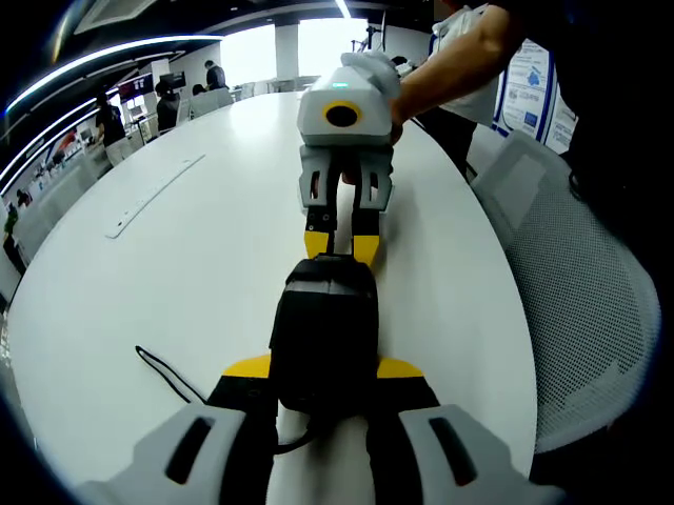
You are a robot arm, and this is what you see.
For the tape measure seen at 323,327 and the point at 410,81, which is farther from the camera?
The point at 410,81.
When you look at this photo, can you tell me which of the two, the point at 415,136 or the point at 199,219, is positioned farther away from the camera that took it?
The point at 415,136.
What's the camera's distance to the point at 156,277?
About 7.4 inches.
Which would the camera see as farther away: the point at 400,374 or the point at 286,426?
The point at 286,426.
how far away is the point at 264,207 from the camera in this shot
About 10.6 inches.
